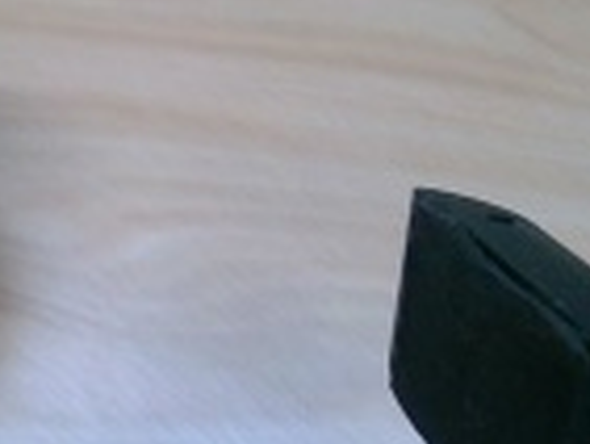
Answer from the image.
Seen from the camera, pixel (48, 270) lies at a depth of 153 mm.
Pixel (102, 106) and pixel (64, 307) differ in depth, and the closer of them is pixel (64, 307).
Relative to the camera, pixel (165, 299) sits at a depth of 153 mm.
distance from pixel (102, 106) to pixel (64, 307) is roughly 46 mm
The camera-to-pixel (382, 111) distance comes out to 182 mm.
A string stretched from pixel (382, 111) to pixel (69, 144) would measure 61 mm.
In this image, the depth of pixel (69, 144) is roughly 170 mm.
